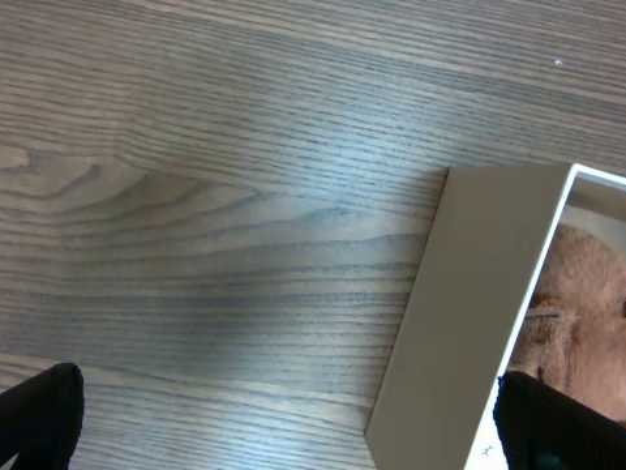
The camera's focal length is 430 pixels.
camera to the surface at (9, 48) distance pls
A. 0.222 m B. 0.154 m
A
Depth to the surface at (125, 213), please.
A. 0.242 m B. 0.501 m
A
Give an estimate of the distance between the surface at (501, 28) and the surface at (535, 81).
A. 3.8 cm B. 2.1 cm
A
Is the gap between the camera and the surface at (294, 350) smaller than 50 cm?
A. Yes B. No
A
